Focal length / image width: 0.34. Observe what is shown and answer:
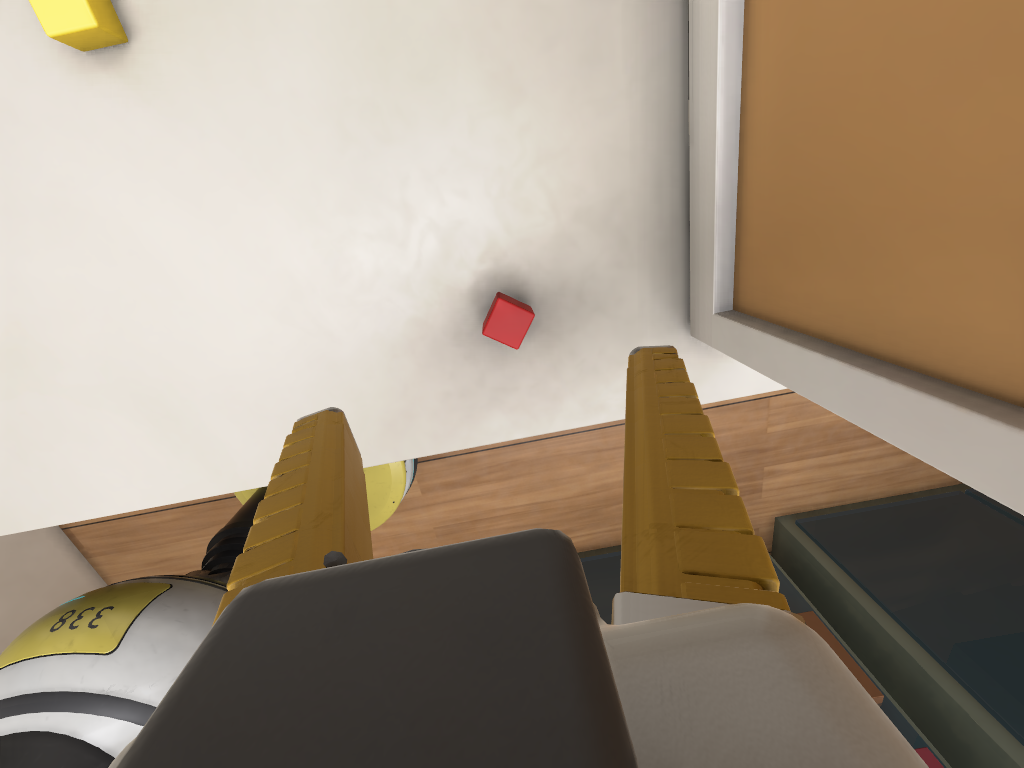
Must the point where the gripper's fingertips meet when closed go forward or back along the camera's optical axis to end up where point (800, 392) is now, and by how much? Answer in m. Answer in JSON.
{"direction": "forward", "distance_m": 0.054}

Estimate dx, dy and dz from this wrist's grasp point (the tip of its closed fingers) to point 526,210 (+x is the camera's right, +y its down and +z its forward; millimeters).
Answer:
(21, -152, 143)

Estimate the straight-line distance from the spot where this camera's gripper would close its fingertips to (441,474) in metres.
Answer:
1.186

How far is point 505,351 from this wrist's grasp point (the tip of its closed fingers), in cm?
19.2

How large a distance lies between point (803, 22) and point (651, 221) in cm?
13.9

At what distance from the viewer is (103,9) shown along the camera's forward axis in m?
0.244

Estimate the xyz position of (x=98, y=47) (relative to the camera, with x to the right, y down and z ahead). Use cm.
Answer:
(-28.0, -22.8, 25.8)

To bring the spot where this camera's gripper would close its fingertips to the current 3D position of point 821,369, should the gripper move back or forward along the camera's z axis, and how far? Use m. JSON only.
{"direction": "forward", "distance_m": 0.036}

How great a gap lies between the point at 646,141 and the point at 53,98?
0.431 meters

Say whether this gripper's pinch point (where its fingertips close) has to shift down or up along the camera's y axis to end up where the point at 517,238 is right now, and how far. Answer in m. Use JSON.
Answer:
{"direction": "up", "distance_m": 0.132}

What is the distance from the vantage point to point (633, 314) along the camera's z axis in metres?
0.349

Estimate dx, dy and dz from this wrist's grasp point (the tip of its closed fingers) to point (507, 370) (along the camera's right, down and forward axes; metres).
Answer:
(0.005, -0.022, 0.195)

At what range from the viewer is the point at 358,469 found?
0.146 metres

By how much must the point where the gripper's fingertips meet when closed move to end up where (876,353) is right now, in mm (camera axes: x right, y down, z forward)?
(189, -24, 19)

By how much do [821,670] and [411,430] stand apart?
1.213ft

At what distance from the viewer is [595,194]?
1.017 feet

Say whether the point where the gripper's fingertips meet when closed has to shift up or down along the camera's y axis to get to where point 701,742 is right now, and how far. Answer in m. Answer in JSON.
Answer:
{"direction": "down", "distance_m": 0.023}

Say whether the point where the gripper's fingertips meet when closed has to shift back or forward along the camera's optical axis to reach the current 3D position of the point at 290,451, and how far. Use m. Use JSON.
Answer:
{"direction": "back", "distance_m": 0.041}

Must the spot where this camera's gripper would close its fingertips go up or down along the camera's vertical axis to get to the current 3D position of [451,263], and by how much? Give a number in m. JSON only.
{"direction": "up", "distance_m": 0.112}

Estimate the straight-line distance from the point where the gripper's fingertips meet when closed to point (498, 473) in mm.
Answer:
1173
